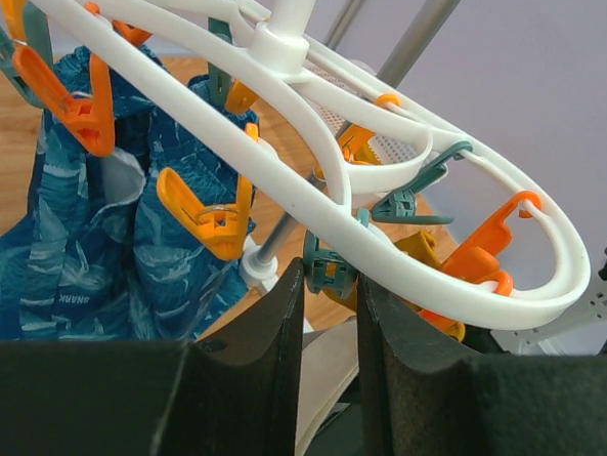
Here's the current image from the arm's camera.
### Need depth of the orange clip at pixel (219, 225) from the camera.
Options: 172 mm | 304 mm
172 mm

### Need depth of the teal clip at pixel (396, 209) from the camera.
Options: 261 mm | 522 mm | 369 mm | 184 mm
184 mm

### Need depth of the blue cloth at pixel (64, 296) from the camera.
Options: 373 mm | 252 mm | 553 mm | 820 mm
373 mm

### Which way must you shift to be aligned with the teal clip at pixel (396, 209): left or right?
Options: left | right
right

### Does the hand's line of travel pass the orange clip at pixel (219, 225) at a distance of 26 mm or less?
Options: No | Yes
No

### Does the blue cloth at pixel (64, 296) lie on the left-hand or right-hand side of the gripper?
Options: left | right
left

